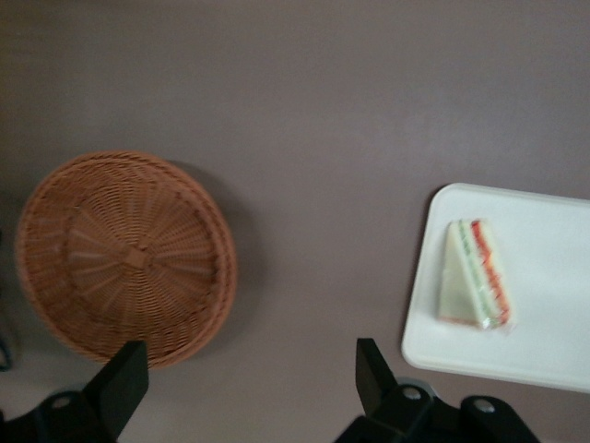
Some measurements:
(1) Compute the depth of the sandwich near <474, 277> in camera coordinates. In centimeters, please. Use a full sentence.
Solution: The depth at the sandwich near <474, 277> is 44.0 centimeters.
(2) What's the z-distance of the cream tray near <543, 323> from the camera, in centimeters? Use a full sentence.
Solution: Looking through the camera, the cream tray near <543, 323> is about 50.2 centimeters away.
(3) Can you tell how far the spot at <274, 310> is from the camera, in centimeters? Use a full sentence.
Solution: The camera's distance to the spot at <274, 310> comes out to 51.9 centimeters.
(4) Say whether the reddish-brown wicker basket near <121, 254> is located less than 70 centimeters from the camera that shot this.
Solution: yes
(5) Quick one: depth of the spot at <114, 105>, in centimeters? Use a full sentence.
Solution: Seen from the camera, the spot at <114, 105> lies at a depth of 48.1 centimeters.
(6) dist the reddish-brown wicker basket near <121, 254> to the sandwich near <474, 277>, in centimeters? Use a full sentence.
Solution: The estimated distance from the sandwich near <474, 277> to the reddish-brown wicker basket near <121, 254> is 46.9 centimeters.
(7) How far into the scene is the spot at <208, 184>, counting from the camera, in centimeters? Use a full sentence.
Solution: The spot at <208, 184> appears at a camera distance of 49.3 centimeters.
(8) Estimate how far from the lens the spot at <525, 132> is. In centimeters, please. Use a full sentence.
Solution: The z-distance from the camera to the spot at <525, 132> is 46.2 centimeters.
